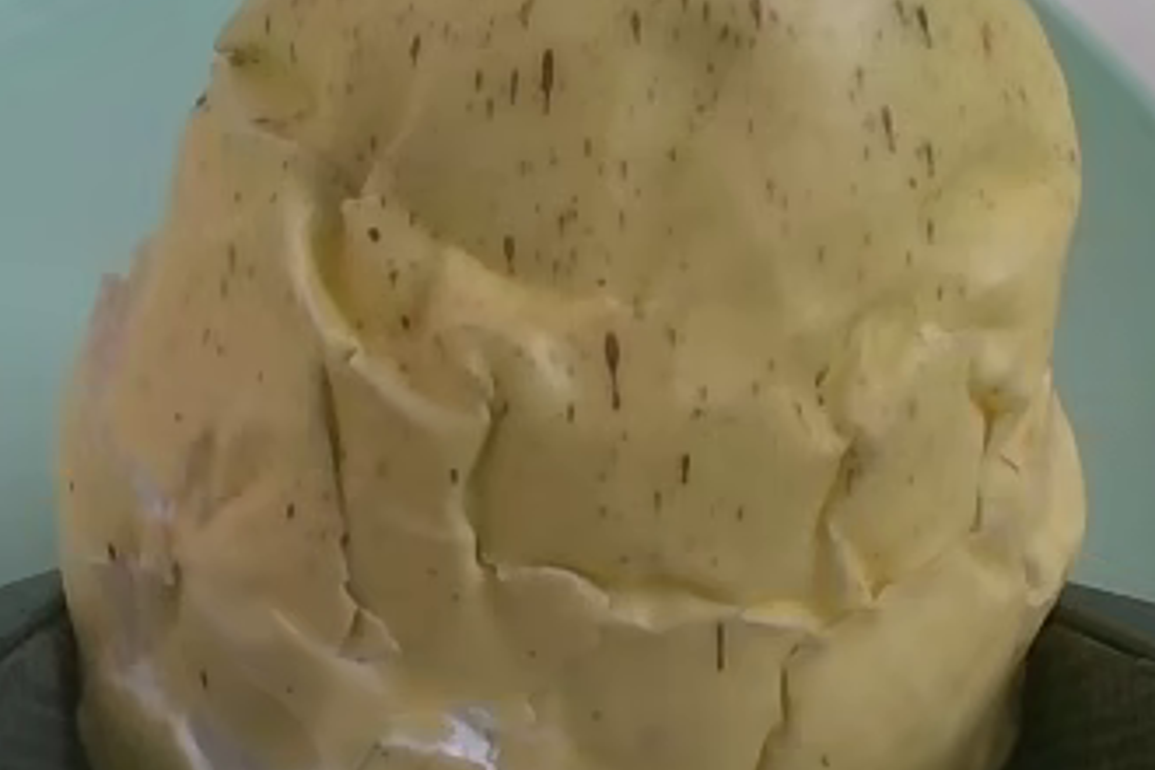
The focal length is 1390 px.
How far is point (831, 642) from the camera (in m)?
0.08
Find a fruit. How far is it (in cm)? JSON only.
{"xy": [586, 358], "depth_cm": 6.9}
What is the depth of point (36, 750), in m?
0.08
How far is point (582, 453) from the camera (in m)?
0.07
